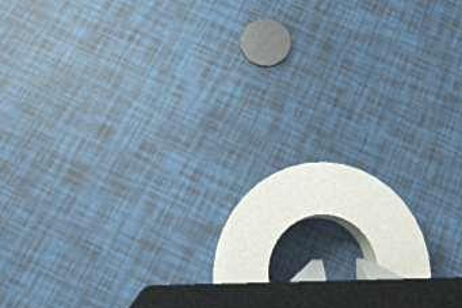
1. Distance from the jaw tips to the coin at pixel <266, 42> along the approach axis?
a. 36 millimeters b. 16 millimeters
a. 36 millimeters
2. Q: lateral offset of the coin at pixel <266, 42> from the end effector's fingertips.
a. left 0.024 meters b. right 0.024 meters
a. left 0.024 meters
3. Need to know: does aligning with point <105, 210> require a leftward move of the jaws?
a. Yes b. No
a. Yes
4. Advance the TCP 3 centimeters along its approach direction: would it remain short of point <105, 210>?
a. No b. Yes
a. No
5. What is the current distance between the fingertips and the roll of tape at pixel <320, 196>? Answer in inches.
0.9 inches.
